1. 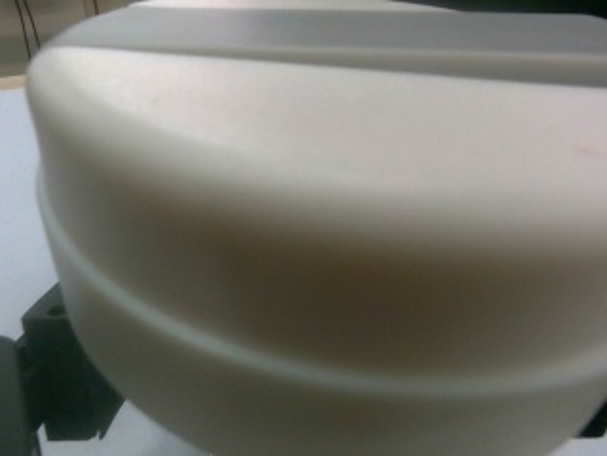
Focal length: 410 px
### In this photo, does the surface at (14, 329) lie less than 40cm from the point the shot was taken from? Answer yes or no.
yes

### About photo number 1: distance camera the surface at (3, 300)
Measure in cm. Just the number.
15.7

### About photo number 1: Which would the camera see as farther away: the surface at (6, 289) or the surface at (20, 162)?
surface at (20, 162)

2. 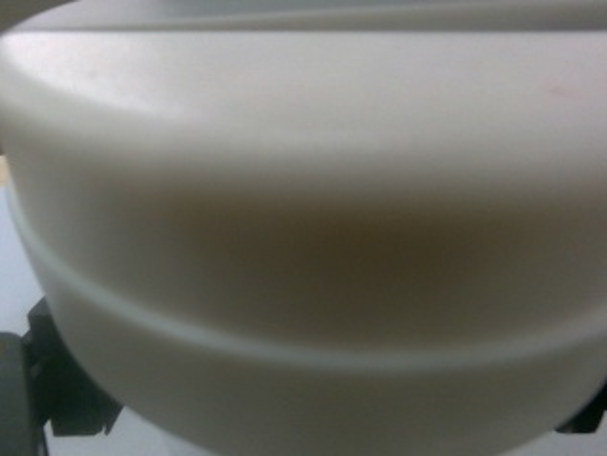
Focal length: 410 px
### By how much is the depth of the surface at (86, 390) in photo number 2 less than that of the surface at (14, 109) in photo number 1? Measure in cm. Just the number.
21.4

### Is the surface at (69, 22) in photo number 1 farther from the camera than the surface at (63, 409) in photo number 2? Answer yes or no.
yes

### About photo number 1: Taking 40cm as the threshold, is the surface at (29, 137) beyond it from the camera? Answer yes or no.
no

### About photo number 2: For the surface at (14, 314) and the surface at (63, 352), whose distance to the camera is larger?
surface at (14, 314)

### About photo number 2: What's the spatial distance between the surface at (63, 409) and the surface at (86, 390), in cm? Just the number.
0.5

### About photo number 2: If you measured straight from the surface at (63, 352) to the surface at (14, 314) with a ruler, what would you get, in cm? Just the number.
12.2

